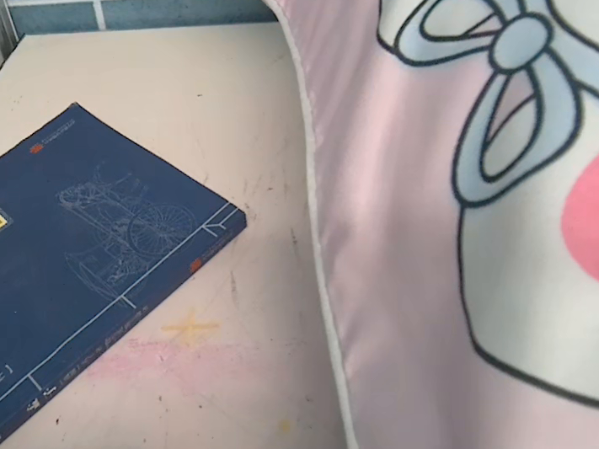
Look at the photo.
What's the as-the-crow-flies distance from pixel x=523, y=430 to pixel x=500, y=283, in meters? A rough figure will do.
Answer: Just about 0.03 meters.
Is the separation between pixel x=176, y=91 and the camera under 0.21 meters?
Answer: no
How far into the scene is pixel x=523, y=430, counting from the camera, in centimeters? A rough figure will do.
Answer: Roughly 12 centimeters from the viewpoint.
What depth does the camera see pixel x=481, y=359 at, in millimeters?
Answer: I'd say 131 millimeters.
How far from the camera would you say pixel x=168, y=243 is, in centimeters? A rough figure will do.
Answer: It's 26 centimeters away.
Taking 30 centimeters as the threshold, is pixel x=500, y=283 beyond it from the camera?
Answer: no
